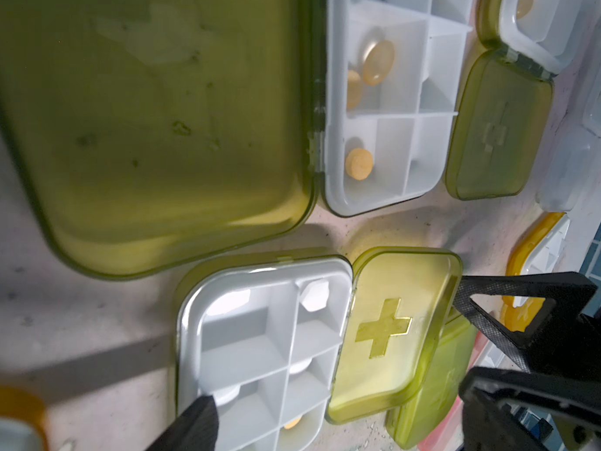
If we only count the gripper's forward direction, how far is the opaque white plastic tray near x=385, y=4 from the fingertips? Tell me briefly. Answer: Around 0.038 meters forward.
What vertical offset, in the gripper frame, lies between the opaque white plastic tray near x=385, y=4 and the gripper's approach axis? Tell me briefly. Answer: Approximately 0.104 meters up.
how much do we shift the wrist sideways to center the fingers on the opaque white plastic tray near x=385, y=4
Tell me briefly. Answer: It's 0.013 meters right.
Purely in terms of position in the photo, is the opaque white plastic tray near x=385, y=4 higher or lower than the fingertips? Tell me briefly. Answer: The opaque white plastic tray near x=385, y=4 is higher in the photo.
